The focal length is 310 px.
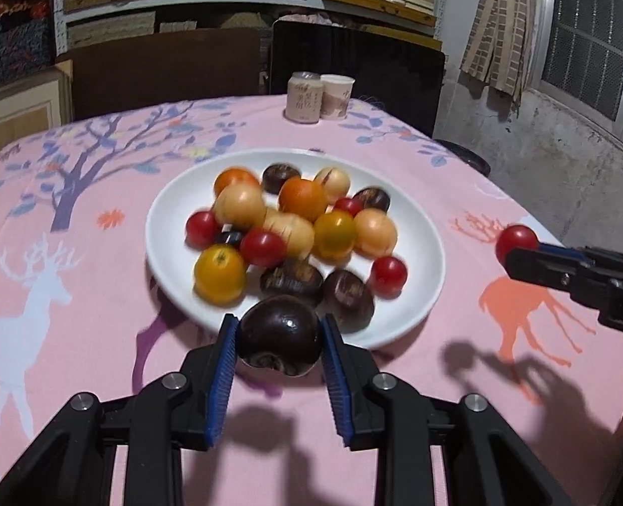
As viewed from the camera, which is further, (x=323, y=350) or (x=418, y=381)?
(x=418, y=381)

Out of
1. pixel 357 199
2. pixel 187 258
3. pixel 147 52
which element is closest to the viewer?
pixel 187 258

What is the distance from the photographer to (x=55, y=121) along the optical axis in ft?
2.76

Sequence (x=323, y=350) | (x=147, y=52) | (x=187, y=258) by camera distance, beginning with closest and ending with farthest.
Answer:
(x=323, y=350) < (x=187, y=258) < (x=147, y=52)

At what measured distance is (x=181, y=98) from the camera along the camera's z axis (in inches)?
43.67

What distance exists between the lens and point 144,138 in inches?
16.56

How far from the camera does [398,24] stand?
126.0 centimetres

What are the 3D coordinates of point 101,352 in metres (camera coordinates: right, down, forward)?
(-0.142, 0.070, 0.168)

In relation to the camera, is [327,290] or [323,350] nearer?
[323,350]

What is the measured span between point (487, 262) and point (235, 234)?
269 mm

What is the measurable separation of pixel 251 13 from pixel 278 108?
947 mm

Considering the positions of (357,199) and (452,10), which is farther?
(452,10)

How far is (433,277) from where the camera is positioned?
23.6 cm

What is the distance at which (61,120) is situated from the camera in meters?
0.85

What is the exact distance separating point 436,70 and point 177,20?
136.4cm

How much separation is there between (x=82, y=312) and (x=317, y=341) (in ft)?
0.63

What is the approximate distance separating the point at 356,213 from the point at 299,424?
7.52 inches

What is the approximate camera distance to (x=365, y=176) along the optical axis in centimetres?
34.2

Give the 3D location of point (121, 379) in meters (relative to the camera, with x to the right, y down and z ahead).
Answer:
(-0.120, 0.084, 0.159)

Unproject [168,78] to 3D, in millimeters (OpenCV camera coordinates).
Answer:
(-577, -733, 1036)

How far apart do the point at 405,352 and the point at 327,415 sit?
0.254 ft

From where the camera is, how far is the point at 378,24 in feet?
4.17

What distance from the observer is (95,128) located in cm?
43.8
